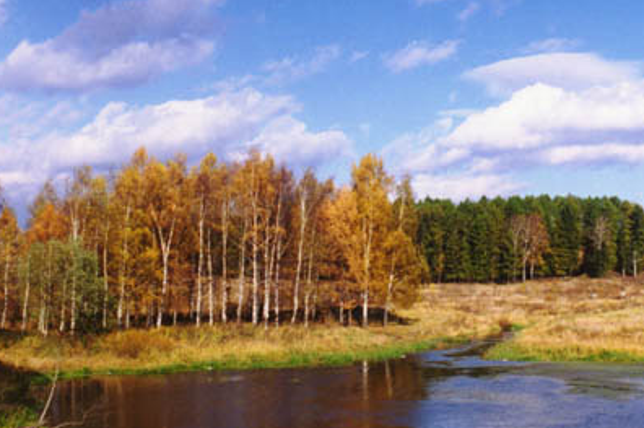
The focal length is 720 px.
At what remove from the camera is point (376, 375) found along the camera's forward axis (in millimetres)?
39164

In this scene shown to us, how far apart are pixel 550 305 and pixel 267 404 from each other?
183ft

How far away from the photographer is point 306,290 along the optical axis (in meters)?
59.6

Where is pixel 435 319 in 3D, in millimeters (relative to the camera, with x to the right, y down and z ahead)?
(10485, 9824, 66154)

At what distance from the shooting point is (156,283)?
52412 millimetres

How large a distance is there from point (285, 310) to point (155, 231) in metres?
16.7

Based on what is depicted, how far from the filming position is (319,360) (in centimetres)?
4473

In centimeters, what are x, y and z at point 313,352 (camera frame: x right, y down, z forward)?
(-58, 898, 4605)

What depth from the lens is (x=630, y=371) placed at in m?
37.9

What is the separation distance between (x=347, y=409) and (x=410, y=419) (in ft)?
10.4

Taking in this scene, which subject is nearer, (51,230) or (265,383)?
(265,383)

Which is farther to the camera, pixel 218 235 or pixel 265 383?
pixel 218 235

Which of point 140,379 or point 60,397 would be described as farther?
point 140,379

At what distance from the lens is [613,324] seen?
52.4 meters

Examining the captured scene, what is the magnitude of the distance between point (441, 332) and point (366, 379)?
2384cm

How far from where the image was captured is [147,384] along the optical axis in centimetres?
3555

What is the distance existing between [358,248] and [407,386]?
25.2 meters

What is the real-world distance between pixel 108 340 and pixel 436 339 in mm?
26316

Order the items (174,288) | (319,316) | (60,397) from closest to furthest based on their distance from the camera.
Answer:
(60,397) → (174,288) → (319,316)

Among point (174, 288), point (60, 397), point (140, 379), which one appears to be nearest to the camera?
point (60, 397)

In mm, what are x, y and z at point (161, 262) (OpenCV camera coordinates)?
(-12229, 3731, 54311)

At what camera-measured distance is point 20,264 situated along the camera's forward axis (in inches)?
1987

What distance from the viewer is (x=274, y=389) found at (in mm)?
33724
